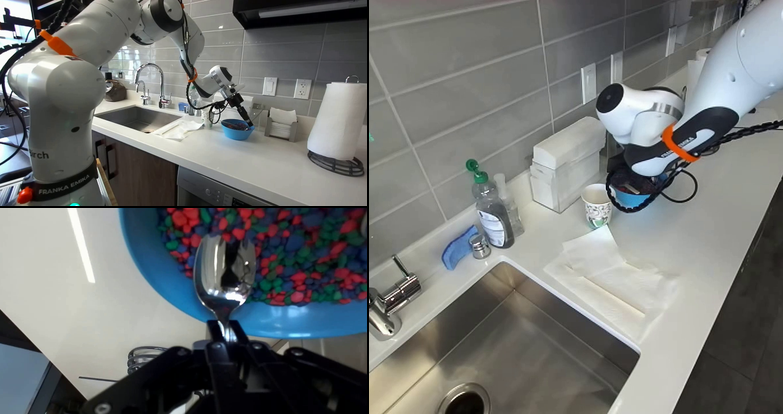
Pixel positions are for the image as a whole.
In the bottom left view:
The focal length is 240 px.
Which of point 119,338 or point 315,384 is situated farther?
point 119,338

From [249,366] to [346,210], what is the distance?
93mm

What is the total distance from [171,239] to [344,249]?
10.0cm

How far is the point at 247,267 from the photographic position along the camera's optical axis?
0.15m

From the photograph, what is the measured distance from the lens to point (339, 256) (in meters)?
0.15

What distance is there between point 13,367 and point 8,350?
0.816 ft

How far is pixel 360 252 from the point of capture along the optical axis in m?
0.14

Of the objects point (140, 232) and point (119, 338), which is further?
point (119, 338)

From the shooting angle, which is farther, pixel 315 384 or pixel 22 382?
pixel 22 382

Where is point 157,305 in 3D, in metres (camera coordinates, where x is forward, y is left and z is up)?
(0.311, 0.034, 0.007)

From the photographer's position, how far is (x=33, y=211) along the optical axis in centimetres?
21.3

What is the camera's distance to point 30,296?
35.0 cm

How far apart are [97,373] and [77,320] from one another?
0.33 m

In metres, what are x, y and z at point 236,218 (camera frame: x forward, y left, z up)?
(0.139, -0.030, 0.053)

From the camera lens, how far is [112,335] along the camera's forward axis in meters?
0.42

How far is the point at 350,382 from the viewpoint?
0.10 meters

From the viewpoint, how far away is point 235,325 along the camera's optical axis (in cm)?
15.7

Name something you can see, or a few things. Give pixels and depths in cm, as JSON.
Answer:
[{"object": "spoon", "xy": [225, 276], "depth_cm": 15.7}, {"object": "blue bowl", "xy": [163, 290], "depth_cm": 16.6}, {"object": "cereal", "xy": [298, 267], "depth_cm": 16.1}]
